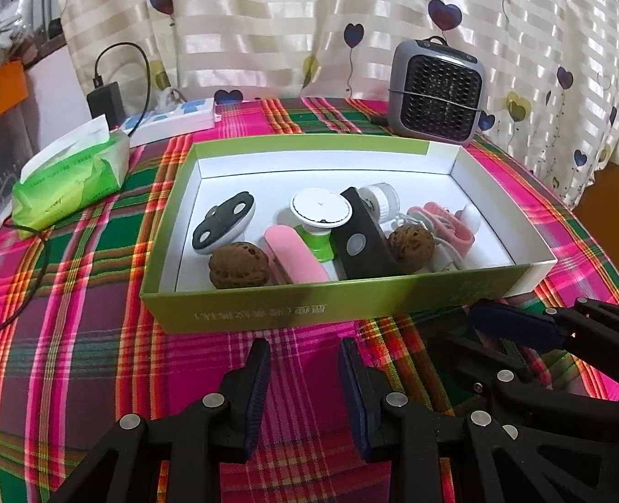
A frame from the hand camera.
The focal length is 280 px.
Query: Say the depth of the point at (x=111, y=123).
(A) 15.9 centimetres
(B) 28.3 centimetres
(C) 89.8 centimetres
(D) 50.4 centimetres
Result: (B) 28.3 centimetres
Query: How far into the scene is the point at (x=144, y=288), counting from the camera?
(A) 15.5 centimetres
(B) 22.8 centimetres
(C) 10.5 centimetres
(D) 7.2 centimetres
Result: (C) 10.5 centimetres
Query: How far is the point at (x=391, y=249) from where the picture was taken?
(A) 15.5 centimetres
(B) 3.8 centimetres
(C) 7.7 centimetres
Result: (A) 15.5 centimetres
Query: I'd like to know which is nearer the camera: the point at (x=240, y=101) or the point at (x=137, y=389).
(A) the point at (x=137, y=389)
(B) the point at (x=240, y=101)
Result: (A) the point at (x=137, y=389)
Query: What depth would a depth sensor at the camera report for the point at (x=466, y=316)?
(A) 6.9 centimetres
(B) 14.4 centimetres
Result: (B) 14.4 centimetres
Query: How far off is the point at (x=368, y=431) from whoever took this picture?
(A) 3.8 centimetres
(B) 11.6 centimetres
(C) 6.6 centimetres
Result: (C) 6.6 centimetres
